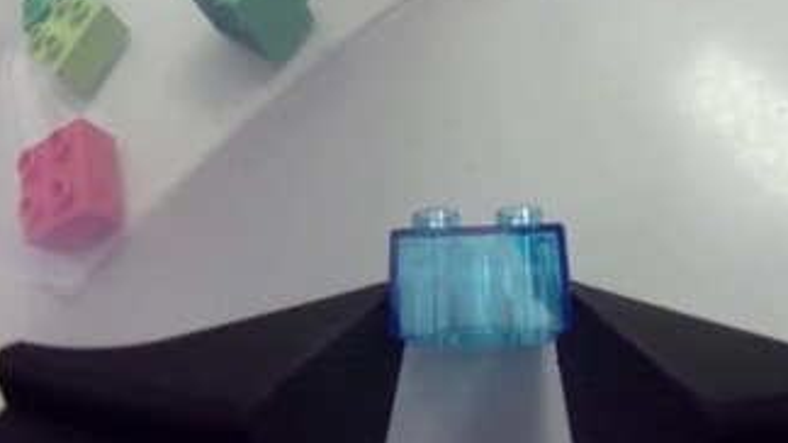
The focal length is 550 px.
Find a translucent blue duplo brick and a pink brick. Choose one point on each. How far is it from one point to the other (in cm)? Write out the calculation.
Translucent blue duplo brick: pixel (477, 283), depth ≈ 9.6 cm
Pink brick: pixel (71, 186), depth ≈ 12.7 cm
Offset in the image plane ≈ 11.8 cm
Depth offset = 12.7 − 9.6 = 3.1 cm
Straight-line distance = √(offset in the image plane² + depth offset²) = √(11.8² + 3.1²) = 12.2 cm
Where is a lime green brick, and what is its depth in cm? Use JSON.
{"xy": [76, 45], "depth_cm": 15.4}
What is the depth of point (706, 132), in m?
0.136
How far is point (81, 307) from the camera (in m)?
0.135
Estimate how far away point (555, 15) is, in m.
0.157
